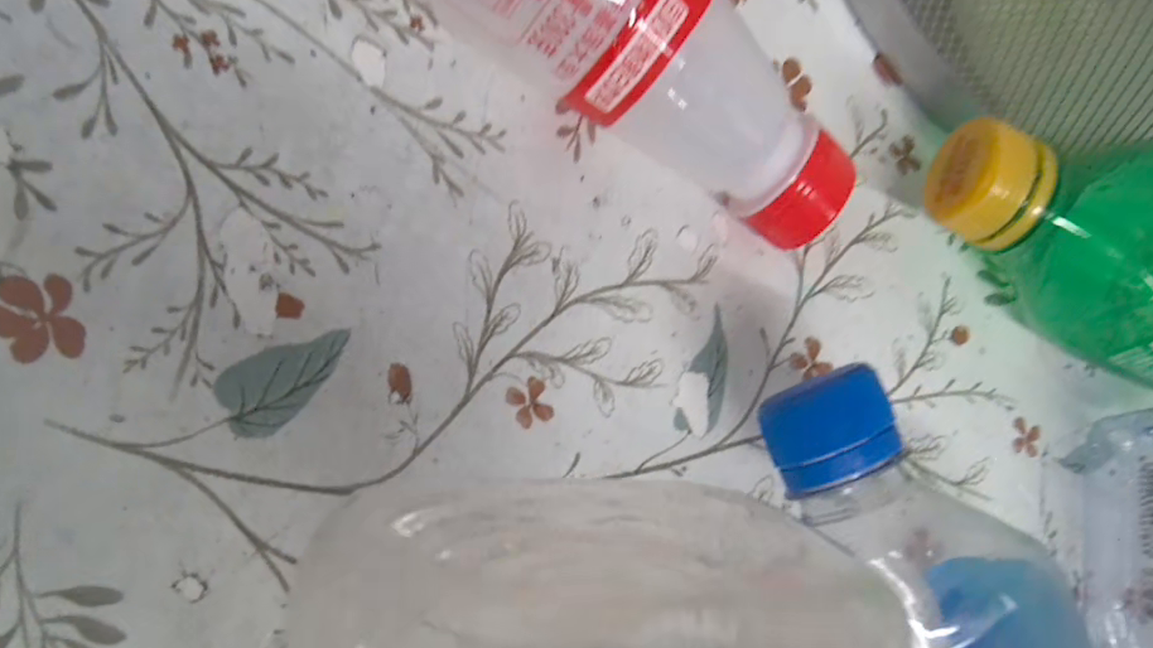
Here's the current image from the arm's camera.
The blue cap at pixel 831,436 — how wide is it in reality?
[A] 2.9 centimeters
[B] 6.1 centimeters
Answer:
A
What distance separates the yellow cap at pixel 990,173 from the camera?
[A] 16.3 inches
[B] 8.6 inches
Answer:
B
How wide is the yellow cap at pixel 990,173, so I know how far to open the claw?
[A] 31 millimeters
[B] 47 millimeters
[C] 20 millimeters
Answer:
A
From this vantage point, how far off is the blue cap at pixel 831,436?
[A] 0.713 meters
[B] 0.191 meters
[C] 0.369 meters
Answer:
B
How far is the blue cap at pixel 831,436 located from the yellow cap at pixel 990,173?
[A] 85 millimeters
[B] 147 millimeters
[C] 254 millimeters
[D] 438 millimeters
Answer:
A
